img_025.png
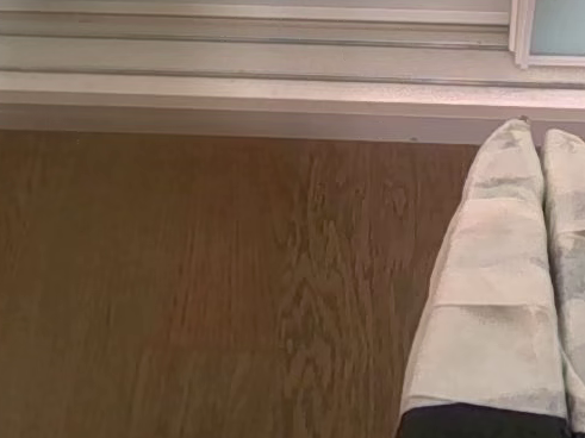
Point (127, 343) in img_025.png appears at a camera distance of 78 cm.
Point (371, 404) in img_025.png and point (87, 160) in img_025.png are 39 cm apart.
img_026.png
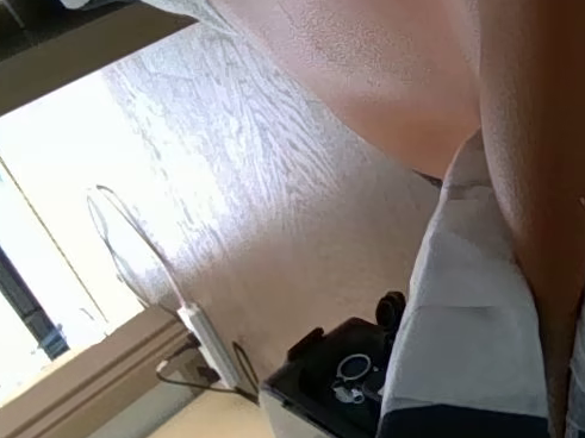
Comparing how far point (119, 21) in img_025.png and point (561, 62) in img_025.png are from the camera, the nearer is point (561, 62) in img_025.png.
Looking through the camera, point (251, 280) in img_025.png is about 78 cm away.
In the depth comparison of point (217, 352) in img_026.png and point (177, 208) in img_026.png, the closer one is point (177, 208) in img_026.png.
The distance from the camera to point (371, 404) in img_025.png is 71 cm.
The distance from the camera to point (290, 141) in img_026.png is 90 cm.
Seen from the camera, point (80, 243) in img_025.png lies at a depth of 83 cm.
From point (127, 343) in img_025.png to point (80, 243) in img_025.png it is 12 cm.
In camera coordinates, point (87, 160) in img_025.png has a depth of 86 cm.
